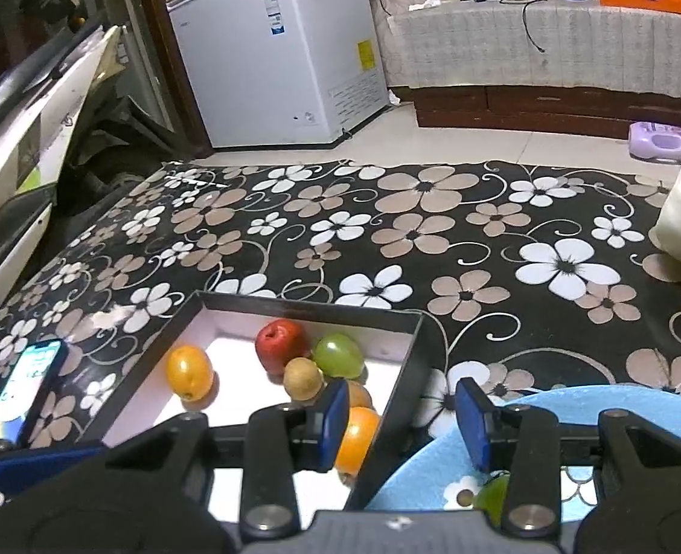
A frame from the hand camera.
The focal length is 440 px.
<question>I need to know which is nearer the camera, pixel [374, 120] or pixel [54, 128]. Tell me briefly.</question>
<answer>Pixel [54, 128], by the look of it.</answer>
<question>What's the straight distance from pixel [236, 220] over to pixel [374, 120]? Answer in a sentence.</question>
<answer>My estimate is 1.744 m.</answer>
<question>What's the distance to pixel [124, 293] from the camera position? Tell me briefly.</question>
<answer>Close to 0.443 m.</answer>
